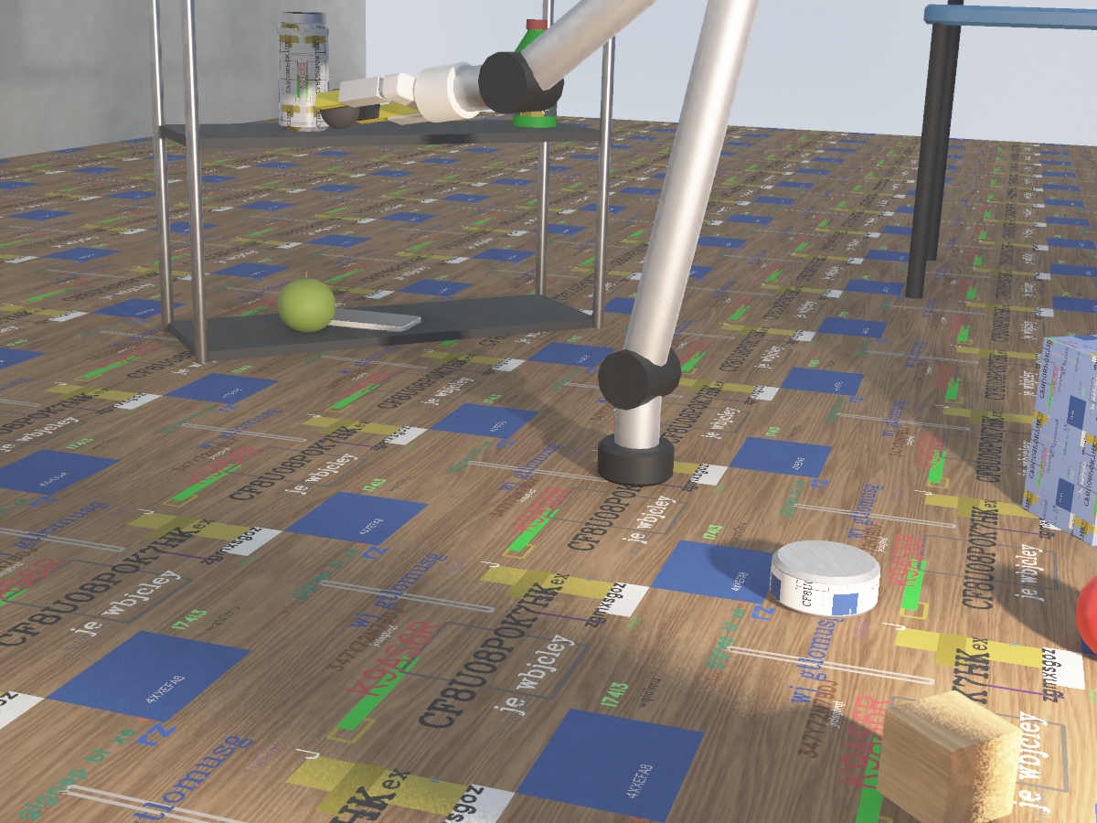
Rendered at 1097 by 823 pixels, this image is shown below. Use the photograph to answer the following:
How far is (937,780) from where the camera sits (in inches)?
32.24

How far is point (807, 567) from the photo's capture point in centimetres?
111.5

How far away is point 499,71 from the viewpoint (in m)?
1.354

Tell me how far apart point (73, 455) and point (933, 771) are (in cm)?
94.2

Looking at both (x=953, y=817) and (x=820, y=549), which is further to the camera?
(x=820, y=549)

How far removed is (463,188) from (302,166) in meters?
0.562

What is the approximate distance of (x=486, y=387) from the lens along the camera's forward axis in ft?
5.665

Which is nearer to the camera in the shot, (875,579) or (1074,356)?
(875,579)

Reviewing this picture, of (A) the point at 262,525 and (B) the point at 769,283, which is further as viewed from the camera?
(B) the point at 769,283

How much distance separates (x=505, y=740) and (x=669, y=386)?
55.5 cm

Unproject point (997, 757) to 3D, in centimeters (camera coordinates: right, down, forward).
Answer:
(26.0, 20.0, 82.7)

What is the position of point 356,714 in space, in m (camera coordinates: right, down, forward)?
(-0.126, 0.199, 0.940)

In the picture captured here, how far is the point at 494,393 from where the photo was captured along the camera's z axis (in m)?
1.700

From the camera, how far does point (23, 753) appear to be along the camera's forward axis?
88.0 cm

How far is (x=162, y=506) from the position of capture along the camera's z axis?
4.274ft

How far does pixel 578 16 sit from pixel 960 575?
23.76 inches

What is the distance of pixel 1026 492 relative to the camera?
1357 millimetres
